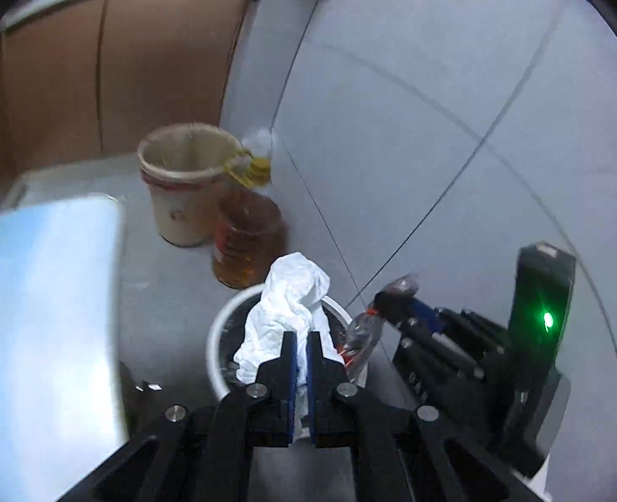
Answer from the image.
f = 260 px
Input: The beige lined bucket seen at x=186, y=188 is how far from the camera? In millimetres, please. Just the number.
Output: 526
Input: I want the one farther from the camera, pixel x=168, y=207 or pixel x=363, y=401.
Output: pixel x=168, y=207
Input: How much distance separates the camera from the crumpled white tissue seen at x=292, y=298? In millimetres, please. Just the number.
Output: 135
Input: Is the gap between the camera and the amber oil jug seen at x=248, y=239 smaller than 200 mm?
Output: No.
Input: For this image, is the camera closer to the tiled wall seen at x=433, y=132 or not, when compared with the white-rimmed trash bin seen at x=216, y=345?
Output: Yes.
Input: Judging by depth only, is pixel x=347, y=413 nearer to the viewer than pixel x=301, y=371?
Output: Yes.
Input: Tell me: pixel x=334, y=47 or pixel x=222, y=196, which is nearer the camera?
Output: pixel x=334, y=47
